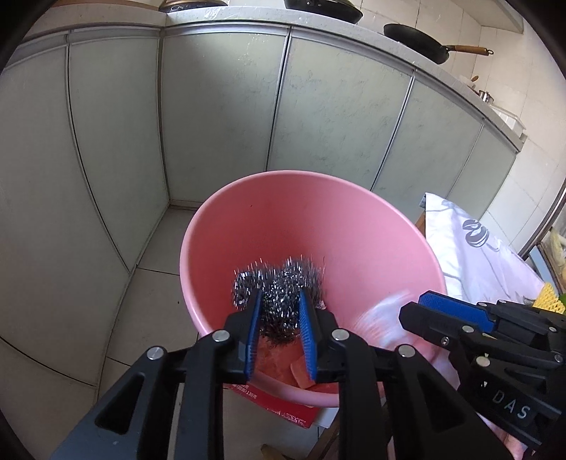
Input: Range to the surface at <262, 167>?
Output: Somewhere near 71.1cm.
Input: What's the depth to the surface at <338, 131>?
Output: Approximately 61.0cm.
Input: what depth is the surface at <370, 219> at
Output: 23.6cm from the camera.
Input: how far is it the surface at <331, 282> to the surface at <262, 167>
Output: My estimate is 52.0cm.
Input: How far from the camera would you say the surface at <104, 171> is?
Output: Looks like 36.0cm.
